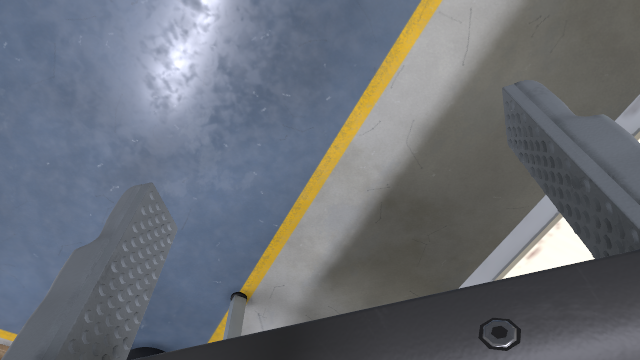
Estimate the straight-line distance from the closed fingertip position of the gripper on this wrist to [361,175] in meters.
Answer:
1.132

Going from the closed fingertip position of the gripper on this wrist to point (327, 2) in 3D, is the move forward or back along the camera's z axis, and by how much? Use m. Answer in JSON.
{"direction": "forward", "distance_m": 0.898}

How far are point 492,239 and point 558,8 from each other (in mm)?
646

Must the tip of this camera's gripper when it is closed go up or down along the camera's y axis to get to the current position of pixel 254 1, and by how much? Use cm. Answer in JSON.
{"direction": "up", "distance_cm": 38.4}

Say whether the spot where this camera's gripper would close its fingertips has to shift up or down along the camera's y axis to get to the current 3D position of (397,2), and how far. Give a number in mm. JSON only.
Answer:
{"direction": "up", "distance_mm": 383}

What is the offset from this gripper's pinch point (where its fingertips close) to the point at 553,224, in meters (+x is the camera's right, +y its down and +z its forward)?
(0.150, 0.034, 0.161)

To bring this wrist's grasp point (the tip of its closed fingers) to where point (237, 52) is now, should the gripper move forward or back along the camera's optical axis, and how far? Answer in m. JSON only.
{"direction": "forward", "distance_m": 0.952}

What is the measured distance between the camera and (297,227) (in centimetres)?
136.5

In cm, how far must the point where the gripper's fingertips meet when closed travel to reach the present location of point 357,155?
110.1

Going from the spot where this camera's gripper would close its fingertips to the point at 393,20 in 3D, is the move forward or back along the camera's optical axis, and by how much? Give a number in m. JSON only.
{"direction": "forward", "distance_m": 0.920}

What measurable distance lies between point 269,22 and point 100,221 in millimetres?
738

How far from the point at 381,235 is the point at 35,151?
947 millimetres

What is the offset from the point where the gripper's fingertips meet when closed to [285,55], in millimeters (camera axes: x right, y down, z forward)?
(-82, -282, 957)

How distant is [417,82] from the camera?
1.148m

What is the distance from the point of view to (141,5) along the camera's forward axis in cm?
104.8

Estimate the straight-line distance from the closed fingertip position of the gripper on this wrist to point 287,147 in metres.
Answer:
1.086

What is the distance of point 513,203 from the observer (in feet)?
4.372

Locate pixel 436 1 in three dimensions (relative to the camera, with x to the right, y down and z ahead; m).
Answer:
(0.255, -0.391, 1.052)

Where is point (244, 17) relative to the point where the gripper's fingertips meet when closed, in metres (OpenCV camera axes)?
(-0.169, -0.354, 0.912)

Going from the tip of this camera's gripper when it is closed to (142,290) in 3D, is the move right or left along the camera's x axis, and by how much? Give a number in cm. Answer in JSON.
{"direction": "left", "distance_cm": 5.1}
